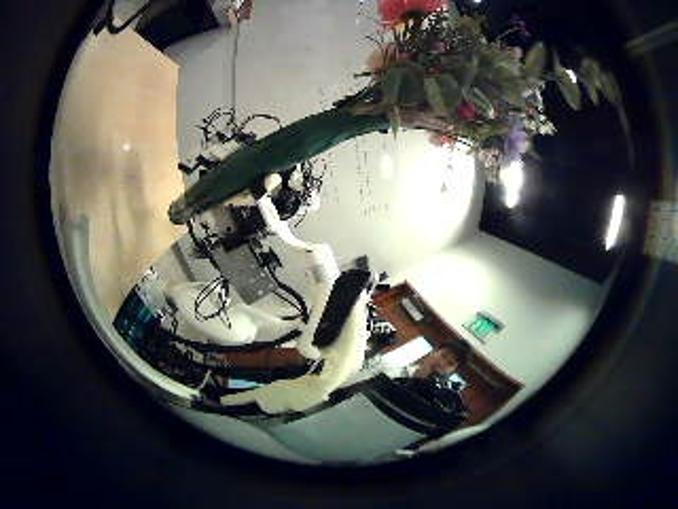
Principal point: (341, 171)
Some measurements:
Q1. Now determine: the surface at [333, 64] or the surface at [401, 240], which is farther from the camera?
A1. The surface at [401, 240].

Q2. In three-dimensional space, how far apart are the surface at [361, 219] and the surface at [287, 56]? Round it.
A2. 1.4 metres.

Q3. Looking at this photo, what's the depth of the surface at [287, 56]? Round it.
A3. 1.0 metres.

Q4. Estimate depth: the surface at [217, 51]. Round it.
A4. 0.8 metres.

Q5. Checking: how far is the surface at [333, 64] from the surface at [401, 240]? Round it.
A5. 1.7 metres.

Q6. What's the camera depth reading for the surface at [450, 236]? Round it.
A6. 1.8 metres.

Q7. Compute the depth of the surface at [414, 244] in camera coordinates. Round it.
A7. 1.6 metres.

